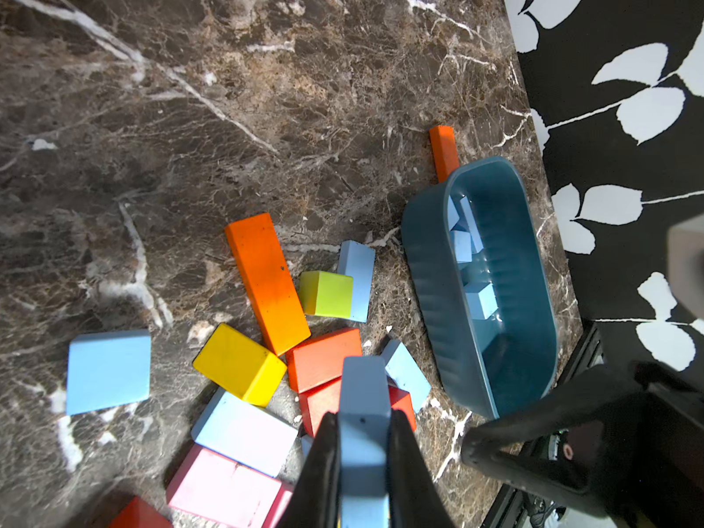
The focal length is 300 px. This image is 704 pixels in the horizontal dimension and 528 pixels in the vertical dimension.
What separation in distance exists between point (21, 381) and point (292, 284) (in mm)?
138

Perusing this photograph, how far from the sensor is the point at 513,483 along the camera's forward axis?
126mm

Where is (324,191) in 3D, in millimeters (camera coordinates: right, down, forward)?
(-23, -58, 250)

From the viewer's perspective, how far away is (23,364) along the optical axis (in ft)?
0.472

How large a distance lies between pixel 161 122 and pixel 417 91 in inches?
10.52

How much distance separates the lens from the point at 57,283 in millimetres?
152

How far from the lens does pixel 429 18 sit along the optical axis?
1.179ft

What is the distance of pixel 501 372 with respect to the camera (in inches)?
14.21

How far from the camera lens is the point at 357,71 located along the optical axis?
0.282 meters

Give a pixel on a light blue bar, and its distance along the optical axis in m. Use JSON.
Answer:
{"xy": [363, 393], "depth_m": 0.079}

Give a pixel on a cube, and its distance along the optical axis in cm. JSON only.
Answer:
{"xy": [482, 299], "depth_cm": 32.5}

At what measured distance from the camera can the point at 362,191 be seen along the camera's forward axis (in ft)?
0.904

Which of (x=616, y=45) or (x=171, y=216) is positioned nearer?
(x=171, y=216)

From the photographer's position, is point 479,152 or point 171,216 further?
point 479,152

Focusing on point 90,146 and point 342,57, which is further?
point 342,57

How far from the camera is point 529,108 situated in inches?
20.47

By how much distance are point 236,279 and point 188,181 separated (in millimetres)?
66

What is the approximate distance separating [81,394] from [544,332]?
1.368ft

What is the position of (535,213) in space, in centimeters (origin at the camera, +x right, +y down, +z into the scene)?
(31.2, -8.2, 49.6)

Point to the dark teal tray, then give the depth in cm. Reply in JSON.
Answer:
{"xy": [426, 274], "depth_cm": 27.6}
